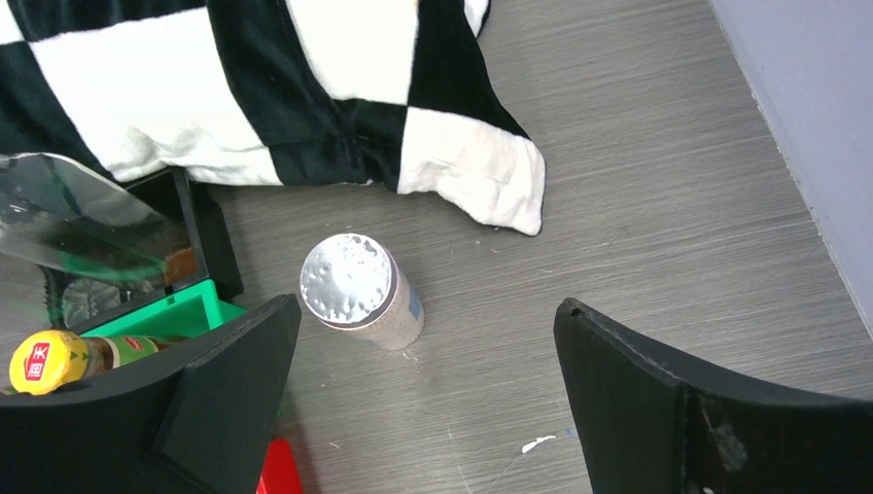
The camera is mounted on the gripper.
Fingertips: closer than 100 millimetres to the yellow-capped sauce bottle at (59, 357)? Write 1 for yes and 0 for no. 0
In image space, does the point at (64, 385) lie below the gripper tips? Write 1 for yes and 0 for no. 1
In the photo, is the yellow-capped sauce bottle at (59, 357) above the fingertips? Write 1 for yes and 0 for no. 0
